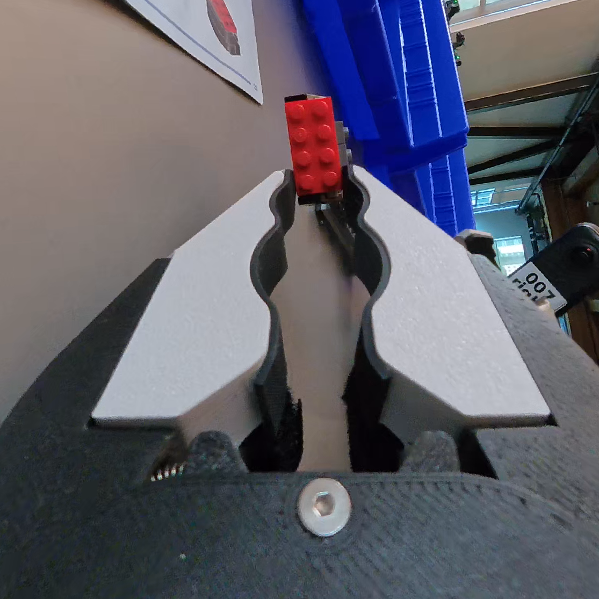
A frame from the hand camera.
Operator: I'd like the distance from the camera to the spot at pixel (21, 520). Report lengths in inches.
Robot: 2.4 inches
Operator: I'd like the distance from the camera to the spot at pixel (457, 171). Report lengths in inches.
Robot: 23.8 inches
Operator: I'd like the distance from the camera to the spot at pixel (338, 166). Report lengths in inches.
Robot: 5.5 inches
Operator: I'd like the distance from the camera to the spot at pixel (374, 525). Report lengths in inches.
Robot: 2.1 inches
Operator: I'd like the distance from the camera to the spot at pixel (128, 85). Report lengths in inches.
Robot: 4.5 inches
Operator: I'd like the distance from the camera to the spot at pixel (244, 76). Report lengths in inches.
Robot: 7.1 inches
